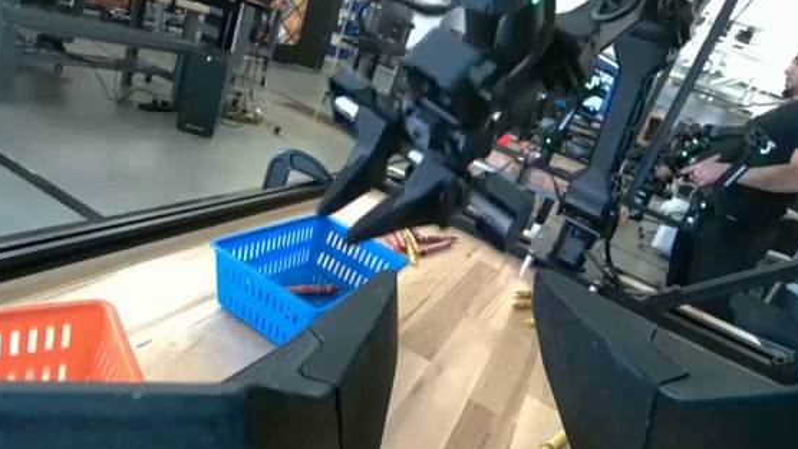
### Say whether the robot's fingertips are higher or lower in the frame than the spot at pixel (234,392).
higher

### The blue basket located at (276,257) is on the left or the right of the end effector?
left

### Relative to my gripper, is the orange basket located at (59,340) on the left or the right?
left

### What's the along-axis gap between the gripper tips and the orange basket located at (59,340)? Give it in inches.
4.5 inches

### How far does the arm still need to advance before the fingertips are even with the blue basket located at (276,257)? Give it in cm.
29.6 centimeters

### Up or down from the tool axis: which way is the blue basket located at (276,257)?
down

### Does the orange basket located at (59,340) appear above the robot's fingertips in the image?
no

